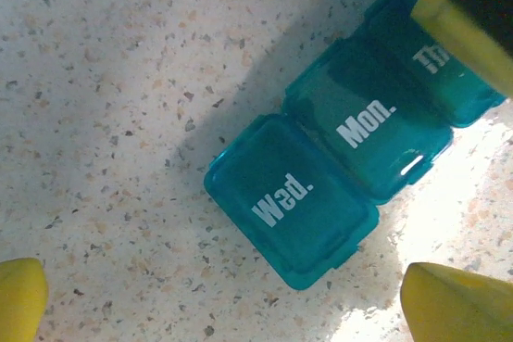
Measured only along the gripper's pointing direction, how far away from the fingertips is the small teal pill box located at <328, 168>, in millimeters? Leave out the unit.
19
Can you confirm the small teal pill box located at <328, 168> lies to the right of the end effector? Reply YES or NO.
YES
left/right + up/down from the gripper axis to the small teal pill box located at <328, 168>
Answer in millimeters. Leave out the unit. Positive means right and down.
29, -23
